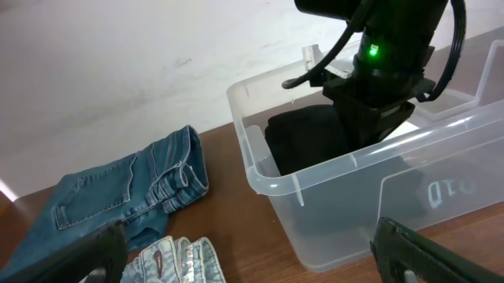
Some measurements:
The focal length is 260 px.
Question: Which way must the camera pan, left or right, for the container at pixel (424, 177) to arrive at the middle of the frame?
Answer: right

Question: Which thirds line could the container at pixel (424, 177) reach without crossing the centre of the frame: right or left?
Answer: right

